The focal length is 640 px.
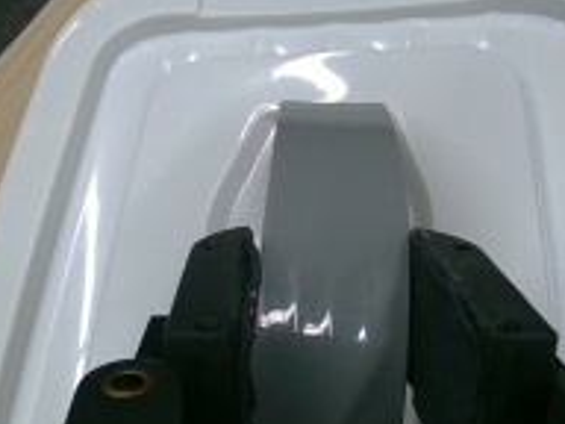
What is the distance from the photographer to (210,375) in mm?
76

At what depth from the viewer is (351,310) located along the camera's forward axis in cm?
9.6

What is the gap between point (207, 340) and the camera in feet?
0.248

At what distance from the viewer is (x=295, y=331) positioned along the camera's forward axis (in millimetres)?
94

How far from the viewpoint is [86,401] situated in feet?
0.218

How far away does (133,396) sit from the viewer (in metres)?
0.068

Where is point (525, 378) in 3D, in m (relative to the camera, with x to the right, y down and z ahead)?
(0.028, 0.019, 0.074)

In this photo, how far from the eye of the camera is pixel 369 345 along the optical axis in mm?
94

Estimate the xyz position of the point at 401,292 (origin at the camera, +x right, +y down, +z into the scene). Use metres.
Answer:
(0.018, 0.013, 0.099)

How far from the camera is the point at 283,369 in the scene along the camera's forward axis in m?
0.092

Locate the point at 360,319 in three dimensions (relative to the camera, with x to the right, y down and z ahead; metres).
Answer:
(0.012, 0.016, 0.096)

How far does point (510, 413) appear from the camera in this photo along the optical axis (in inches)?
2.93
